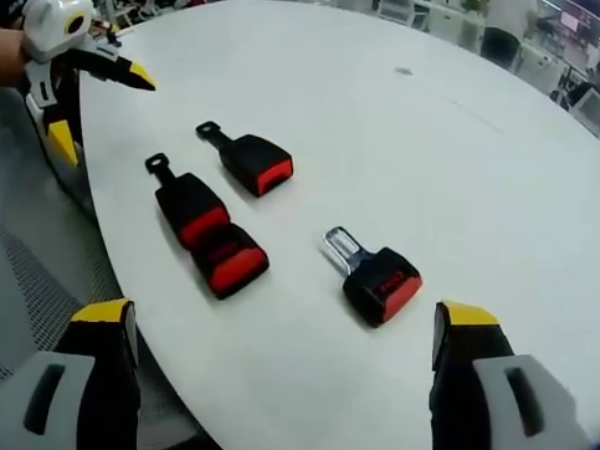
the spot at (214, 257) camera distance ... 193 mm
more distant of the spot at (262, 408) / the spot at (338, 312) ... the spot at (338, 312)
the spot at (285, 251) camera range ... 234 mm
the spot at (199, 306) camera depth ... 197 mm
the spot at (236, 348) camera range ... 181 mm
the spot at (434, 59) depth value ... 548 mm
